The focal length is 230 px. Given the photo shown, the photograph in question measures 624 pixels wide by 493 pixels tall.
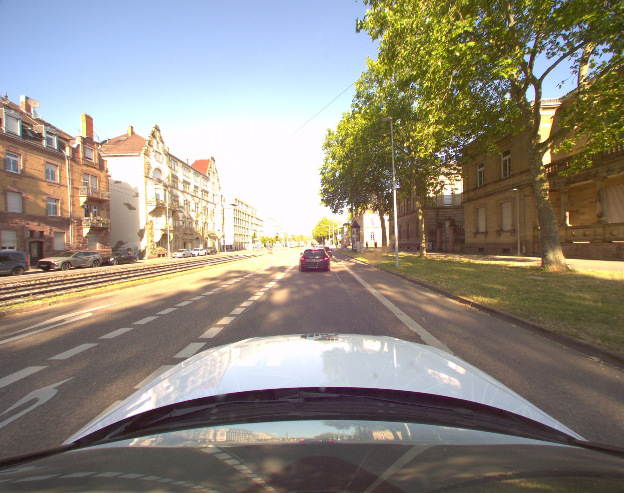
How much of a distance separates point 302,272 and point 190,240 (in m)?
43.5

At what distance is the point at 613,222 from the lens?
12559 millimetres

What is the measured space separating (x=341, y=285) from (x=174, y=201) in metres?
45.3

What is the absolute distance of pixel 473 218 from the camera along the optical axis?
20.6 m

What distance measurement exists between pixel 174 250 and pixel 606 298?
4995cm

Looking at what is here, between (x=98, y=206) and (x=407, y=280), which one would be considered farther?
(x=98, y=206)

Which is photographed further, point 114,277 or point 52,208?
point 52,208

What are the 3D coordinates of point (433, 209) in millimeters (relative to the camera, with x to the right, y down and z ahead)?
(14523, -4370, 29006)

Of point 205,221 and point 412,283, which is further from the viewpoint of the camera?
point 205,221

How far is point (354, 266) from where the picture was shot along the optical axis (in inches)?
639

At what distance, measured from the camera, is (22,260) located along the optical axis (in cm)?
1705

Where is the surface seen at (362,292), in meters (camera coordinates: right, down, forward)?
(1.49, 1.50, 7.55)

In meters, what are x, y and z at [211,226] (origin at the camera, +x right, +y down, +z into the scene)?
(-26.25, -4.49, 58.15)

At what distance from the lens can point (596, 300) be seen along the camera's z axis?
16.3 ft

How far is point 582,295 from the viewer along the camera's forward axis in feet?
17.5

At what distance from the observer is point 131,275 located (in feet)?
50.5

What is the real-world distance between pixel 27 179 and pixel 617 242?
4241cm

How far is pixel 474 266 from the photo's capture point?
11234 millimetres

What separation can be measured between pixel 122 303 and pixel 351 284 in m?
7.19

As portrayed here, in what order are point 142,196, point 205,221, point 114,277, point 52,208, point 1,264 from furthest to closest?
1. point 205,221
2. point 142,196
3. point 52,208
4. point 1,264
5. point 114,277

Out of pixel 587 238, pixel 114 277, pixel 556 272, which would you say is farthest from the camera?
pixel 114 277

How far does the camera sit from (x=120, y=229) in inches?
1400

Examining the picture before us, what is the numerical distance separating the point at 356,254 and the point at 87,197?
1265 inches
